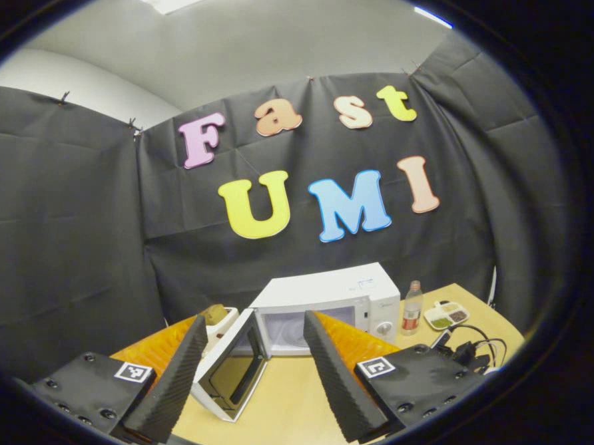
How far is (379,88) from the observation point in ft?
3.51

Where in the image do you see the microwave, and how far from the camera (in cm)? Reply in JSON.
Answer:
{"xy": [330, 291], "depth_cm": 63.3}

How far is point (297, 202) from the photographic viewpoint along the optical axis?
1.03 metres

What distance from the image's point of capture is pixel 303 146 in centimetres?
106.3

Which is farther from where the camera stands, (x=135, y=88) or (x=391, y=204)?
(x=135, y=88)

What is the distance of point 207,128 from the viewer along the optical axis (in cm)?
110.0

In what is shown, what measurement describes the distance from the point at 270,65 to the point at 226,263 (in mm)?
2622

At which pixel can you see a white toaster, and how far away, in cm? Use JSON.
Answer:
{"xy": [219, 318], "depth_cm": 71.5}

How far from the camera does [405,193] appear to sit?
3.336ft

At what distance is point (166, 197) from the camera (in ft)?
3.39

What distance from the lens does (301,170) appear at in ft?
3.45

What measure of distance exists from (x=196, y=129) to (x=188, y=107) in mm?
2230

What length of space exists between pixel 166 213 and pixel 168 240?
172mm

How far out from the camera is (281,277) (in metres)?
1.01

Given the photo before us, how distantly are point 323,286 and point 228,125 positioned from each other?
1.10m

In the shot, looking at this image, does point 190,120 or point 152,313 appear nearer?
point 152,313

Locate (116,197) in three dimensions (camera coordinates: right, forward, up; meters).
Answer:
(-0.949, 0.831, 0.158)

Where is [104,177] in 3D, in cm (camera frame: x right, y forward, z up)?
(-101.0, 76.6, 28.1)
